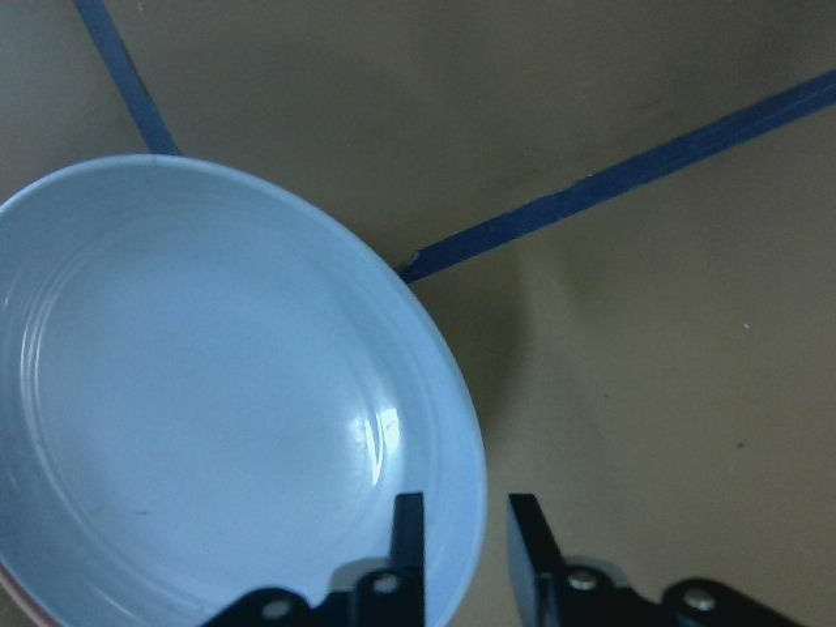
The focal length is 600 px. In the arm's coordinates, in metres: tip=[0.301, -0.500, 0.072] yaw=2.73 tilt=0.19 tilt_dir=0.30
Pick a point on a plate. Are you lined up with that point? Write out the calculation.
Plate: pixel (227, 385)
Spot straight below the gripper: (475, 469)
Gap right in the image ~ -0.093 m
Gap up in the image ~ 0.020 m
Image right, in the arm's axes = (cos(yaw), sin(yaw)) = (cos(2.73), sin(2.73)) = (-0.916, 0.400)
Image up, in the arm's axes = (-sin(yaw), cos(yaw)) = (-0.400, -0.916)
Move = gap right * image right + gap up * image up = -0.093 * (-0.916, 0.400) + 0.020 * (-0.400, -0.916) = (0.077, -0.056) m
New position = tip + move = (0.301, -0.500) + (0.077, -0.056) = (0.378, -0.556) m
Length of the move = sqrt(0.077**2 + (-0.056)**2) = 0.095 m
Lined up (within 0.02 m)? 0.095 >= 0.02, so no
